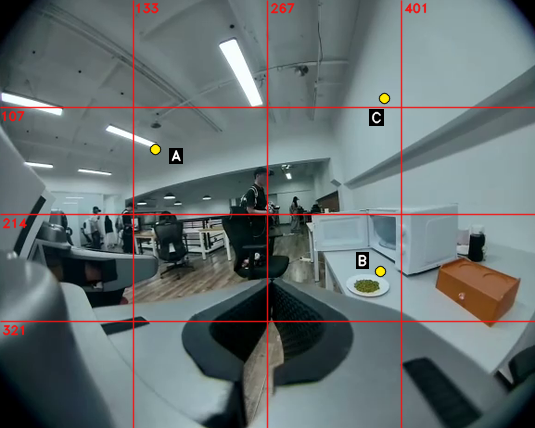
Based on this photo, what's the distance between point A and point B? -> about 6.04 m
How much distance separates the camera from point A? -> about 3.87 m
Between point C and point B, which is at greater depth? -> point C
